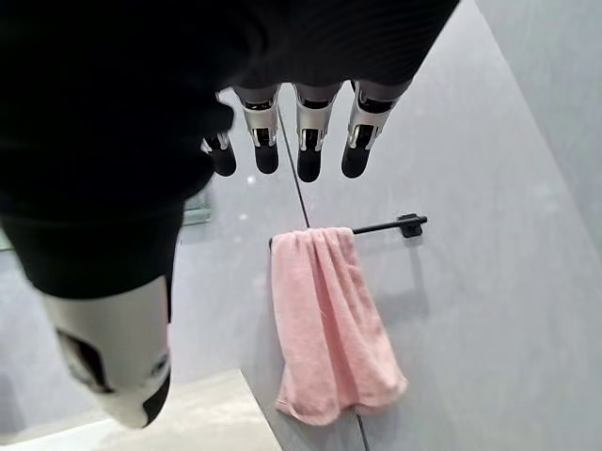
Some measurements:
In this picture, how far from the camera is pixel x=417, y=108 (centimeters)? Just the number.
91.0
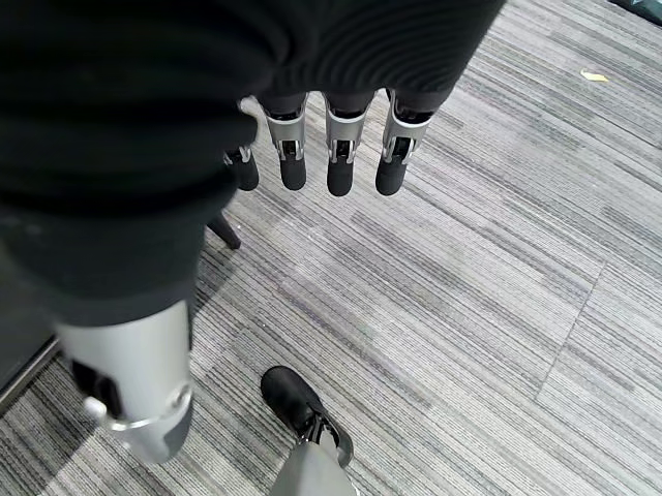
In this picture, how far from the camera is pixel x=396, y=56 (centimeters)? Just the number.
7.2
